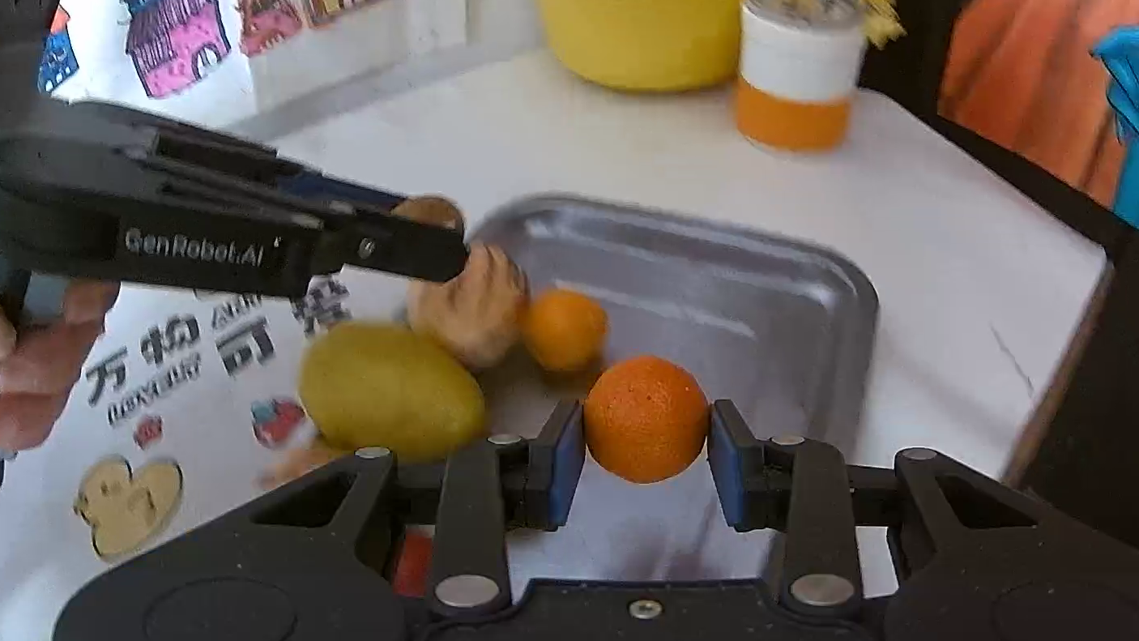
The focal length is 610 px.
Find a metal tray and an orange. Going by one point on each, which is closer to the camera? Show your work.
Metal tray: at (771, 320), depth ≈ 27.2 cm
Orange: at (646, 412), depth ≈ 13.4 cm
Comparison: 13.4 < 27.2
Answer: orange
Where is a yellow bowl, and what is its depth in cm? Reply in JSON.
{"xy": [650, 35], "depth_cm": 39.0}
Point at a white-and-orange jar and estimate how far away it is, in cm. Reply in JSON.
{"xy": [803, 57], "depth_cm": 33.9}
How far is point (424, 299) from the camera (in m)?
0.228
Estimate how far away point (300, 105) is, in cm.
39.8
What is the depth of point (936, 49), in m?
0.604
